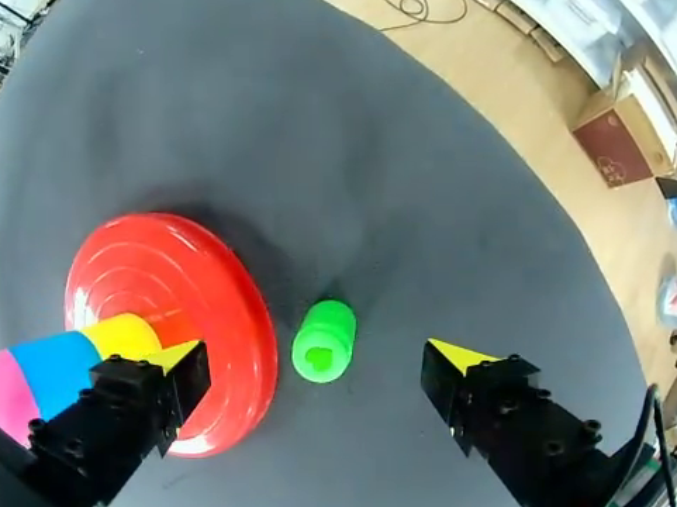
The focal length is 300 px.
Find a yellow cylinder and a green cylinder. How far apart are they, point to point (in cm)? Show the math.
Yellow cylinder: at (124, 335), depth ≈ 12.7 cm
Green cylinder: at (324, 341), depth ≈ 11.3 cm
Offset in the image plane ≈ 10.8 cm
Depth offset = 12.7 - 11.3 = 1.4 cm
Distance = sqrt(offset in the image plane^2 + depth offset^2) = sqrt(10.8^2 + 1.4^2) = 10.9 cm
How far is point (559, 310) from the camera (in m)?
0.143
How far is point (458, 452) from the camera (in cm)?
14.9
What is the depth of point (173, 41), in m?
0.170
